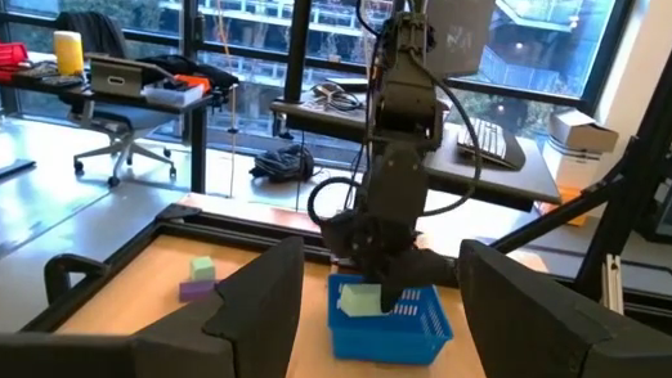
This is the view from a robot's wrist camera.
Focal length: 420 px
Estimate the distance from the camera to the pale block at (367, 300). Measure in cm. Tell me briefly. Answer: Its depth is about 51.4 centimetres.
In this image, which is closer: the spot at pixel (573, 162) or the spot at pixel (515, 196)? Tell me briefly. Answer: Closer: the spot at pixel (515, 196)
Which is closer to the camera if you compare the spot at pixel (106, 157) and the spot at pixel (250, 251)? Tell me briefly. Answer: The spot at pixel (250, 251) is in front.
